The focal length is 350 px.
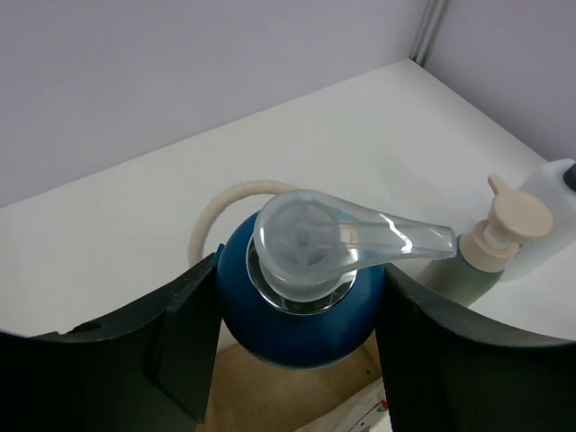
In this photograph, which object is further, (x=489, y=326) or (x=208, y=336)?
(x=208, y=336)

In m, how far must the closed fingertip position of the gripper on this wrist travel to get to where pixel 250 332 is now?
0.04

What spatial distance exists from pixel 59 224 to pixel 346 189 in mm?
422

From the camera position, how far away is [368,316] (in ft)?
0.37

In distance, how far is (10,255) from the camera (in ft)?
1.51

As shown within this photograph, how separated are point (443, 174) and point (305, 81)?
299 mm

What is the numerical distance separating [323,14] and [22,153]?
1.596 feet

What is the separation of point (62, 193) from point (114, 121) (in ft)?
0.45

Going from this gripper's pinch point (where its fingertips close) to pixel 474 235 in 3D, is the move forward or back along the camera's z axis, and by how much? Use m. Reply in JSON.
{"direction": "forward", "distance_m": 0.170}

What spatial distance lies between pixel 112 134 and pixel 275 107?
286mm

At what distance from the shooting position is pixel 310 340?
0.348ft

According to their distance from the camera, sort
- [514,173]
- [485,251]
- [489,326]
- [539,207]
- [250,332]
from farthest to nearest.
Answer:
[514,173], [485,251], [539,207], [250,332], [489,326]

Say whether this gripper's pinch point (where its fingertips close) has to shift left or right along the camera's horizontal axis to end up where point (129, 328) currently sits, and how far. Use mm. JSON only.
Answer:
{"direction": "left", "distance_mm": 35}

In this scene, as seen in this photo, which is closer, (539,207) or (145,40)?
(539,207)

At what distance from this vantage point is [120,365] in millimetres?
63

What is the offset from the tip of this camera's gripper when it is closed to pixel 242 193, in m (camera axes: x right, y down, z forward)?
(-0.032, -0.034, 0.073)

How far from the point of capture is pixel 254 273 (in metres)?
0.11

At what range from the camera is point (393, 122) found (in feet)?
2.13

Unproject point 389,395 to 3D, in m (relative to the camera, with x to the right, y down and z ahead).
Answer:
(0.032, 0.059, 0.115)

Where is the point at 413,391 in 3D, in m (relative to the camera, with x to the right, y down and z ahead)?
(0.031, 0.045, 0.090)

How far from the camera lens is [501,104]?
0.67 meters

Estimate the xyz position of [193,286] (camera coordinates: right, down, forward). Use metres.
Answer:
(-0.030, 0.021, 0.106)

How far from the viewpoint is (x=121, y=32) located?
42.1cm

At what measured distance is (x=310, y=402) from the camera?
378 millimetres

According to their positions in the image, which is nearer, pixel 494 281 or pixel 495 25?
pixel 494 281

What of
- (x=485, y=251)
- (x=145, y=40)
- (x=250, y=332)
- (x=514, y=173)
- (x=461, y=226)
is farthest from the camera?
(x=514, y=173)

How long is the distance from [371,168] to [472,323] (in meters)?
0.52
